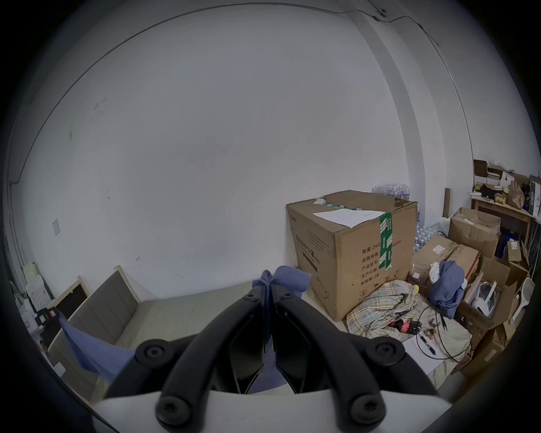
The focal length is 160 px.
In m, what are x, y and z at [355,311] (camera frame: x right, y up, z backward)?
(0.397, -0.439, -0.597)

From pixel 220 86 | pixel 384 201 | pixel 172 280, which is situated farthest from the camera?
pixel 172 280

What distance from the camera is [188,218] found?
0.994m

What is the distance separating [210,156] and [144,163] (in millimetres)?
496

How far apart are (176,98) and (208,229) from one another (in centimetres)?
97.0

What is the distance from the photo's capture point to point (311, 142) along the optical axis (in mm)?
1018

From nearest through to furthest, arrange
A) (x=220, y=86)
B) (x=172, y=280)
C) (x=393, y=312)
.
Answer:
(x=393, y=312)
(x=220, y=86)
(x=172, y=280)

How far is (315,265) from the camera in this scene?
0.792 metres

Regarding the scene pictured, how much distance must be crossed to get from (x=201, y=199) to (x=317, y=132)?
0.918 m

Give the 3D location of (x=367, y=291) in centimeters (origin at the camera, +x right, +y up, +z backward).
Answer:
(45.2, -34.9, -61.3)

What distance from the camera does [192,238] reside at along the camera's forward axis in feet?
3.370

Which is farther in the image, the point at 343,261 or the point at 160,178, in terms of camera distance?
the point at 160,178

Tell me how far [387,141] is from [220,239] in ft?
5.503

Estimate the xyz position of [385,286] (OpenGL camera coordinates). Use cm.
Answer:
(55.6, -33.9, -60.0)

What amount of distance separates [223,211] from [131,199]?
2.402 ft

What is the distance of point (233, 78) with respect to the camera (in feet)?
2.698

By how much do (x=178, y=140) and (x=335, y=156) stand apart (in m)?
1.102

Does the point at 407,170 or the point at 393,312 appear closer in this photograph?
the point at 393,312

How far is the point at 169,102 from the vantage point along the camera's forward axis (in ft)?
2.562

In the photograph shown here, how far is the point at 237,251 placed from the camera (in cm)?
110.7

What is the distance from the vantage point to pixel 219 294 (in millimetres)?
1052

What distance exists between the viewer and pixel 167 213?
95.8 centimetres

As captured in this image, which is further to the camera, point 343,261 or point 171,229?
point 171,229
